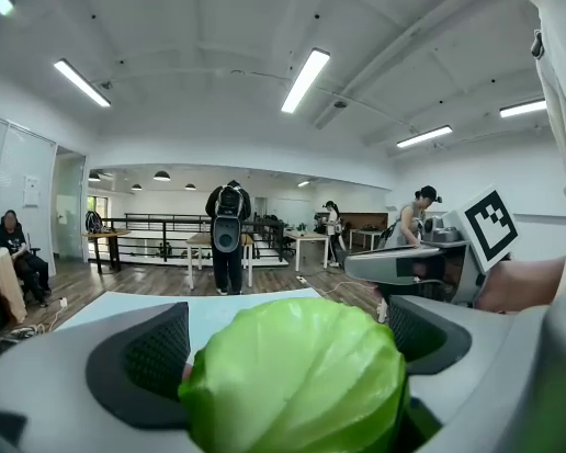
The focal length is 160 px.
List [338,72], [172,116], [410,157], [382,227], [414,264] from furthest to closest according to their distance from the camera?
[382,227]
[410,157]
[172,116]
[338,72]
[414,264]

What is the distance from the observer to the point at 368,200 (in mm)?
5662

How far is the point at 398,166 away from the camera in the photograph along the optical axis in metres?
4.270

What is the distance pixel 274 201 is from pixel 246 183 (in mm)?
1113

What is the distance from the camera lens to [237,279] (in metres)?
2.191

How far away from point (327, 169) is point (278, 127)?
1.498 metres

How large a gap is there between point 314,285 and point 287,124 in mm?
3438

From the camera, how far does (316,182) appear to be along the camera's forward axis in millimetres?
5834

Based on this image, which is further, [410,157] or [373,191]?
[373,191]

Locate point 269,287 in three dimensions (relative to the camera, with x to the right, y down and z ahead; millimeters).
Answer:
(-220, 976, 2538)

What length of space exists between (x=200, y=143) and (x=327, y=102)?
8.942 ft

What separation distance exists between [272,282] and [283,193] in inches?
139.48

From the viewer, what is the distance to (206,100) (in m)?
2.836

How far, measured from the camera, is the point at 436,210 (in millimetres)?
3272

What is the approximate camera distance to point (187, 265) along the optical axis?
3.163 m

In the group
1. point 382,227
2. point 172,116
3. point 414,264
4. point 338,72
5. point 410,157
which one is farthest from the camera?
point 382,227

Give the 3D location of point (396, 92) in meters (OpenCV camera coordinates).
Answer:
(2.002, -2.394, 2.087)

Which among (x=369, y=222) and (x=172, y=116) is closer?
(x=172, y=116)

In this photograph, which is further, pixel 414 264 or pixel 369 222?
pixel 369 222

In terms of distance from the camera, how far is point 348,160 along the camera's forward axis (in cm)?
392.5

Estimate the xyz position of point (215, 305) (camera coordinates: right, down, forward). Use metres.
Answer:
(-0.321, 0.375, 0.717)

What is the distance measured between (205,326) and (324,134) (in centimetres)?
431.3

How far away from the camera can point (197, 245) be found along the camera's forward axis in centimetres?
219.3
